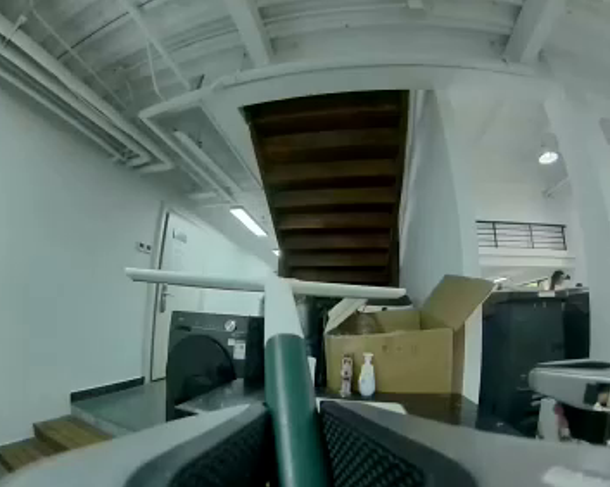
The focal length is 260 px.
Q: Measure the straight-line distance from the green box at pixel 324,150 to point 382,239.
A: There isn't a green box in this view.
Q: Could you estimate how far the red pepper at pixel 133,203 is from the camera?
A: I'd need a view that shows the red pepper, and this one doesn't.
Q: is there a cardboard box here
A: yes
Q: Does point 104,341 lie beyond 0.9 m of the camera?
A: yes
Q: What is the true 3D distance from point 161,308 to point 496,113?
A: about 4.40 m
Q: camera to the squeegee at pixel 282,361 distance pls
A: about 0.09 m
